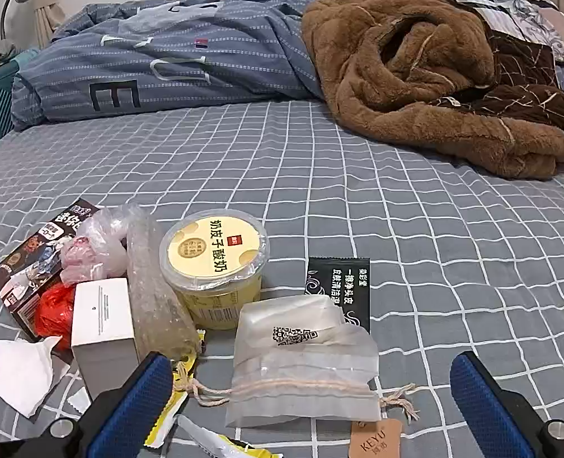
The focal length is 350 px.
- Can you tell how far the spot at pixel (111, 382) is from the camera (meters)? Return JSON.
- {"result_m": 0.180}
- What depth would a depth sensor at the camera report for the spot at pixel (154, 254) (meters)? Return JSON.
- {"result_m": 0.266}
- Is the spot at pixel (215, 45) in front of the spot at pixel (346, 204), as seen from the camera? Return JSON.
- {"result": false}
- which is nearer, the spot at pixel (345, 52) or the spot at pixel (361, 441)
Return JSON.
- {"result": "spot at pixel (361, 441)"}
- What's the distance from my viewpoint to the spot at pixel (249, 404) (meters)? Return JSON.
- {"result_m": 0.202}
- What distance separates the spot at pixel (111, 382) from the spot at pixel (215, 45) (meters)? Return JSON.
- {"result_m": 0.804}
